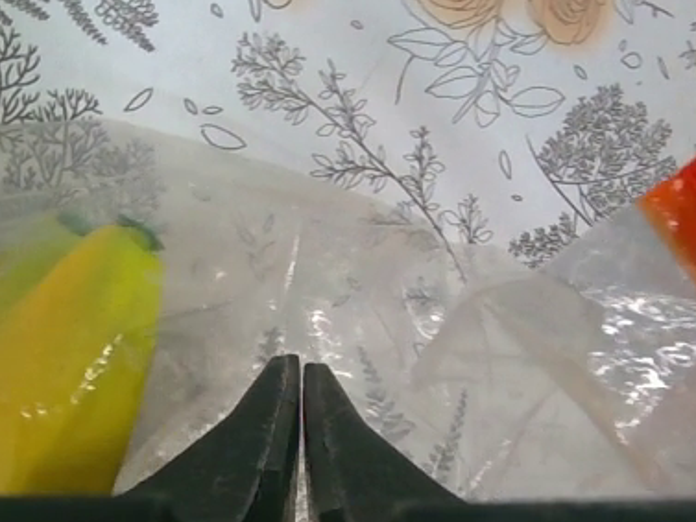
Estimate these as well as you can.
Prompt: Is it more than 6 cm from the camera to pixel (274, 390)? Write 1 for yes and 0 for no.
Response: 1

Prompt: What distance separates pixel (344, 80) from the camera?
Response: The depth is 18.1 cm.

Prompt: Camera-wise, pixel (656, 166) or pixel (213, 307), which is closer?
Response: Pixel (213, 307).

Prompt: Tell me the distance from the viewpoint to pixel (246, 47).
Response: 16.6 cm.

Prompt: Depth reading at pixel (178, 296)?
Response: The depth is 17.0 cm.

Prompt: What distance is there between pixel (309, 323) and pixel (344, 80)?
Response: ~6.3 cm

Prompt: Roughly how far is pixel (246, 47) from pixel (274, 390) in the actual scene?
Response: roughly 8.5 cm

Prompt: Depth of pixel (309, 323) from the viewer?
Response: Approximately 19.1 cm.

